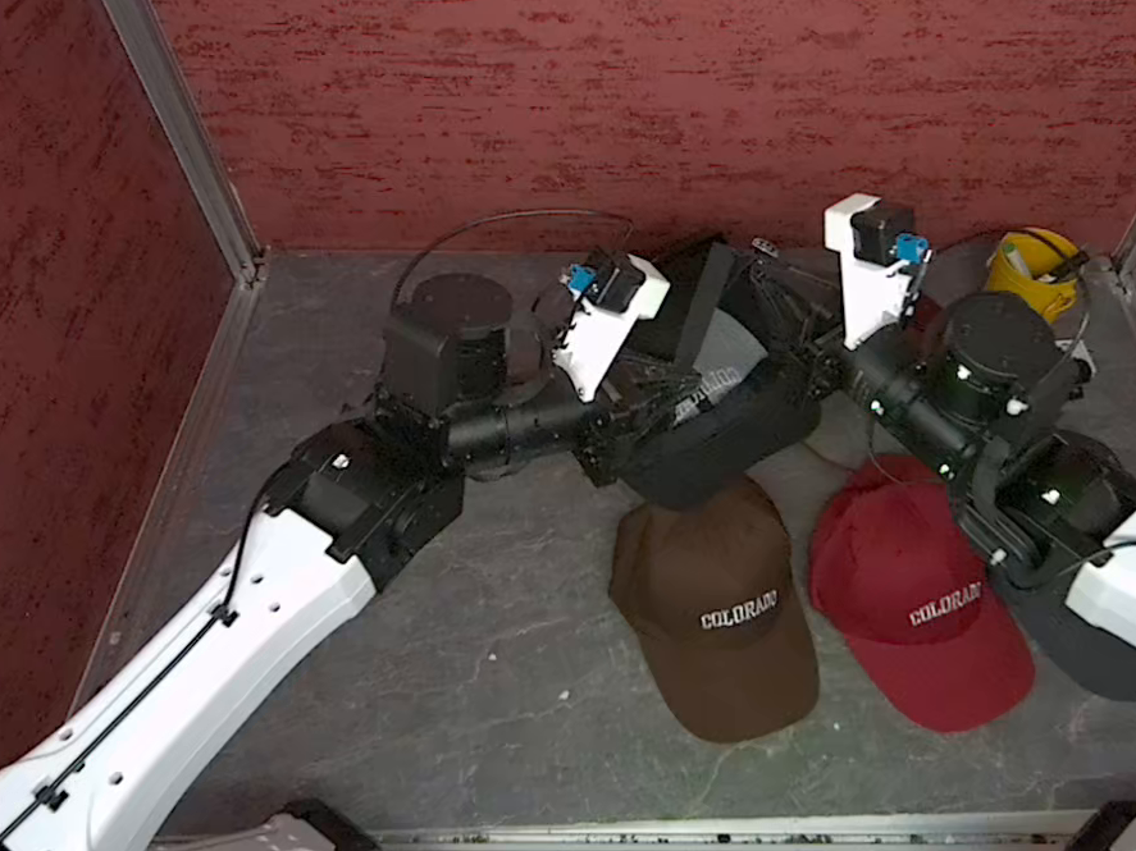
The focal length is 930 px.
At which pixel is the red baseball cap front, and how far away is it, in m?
(906, 589), 0.856 m
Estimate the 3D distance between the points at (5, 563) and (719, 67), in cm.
84.7
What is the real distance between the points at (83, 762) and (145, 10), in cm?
83.6
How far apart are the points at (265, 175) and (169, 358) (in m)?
0.257
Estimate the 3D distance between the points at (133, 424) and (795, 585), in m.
0.737
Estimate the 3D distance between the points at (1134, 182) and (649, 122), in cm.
62.4
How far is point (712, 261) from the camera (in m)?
0.638
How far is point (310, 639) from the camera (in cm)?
47.6
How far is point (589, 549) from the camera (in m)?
0.967
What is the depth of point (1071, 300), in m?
1.083
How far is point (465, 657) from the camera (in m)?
0.896
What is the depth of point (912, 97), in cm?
106.5
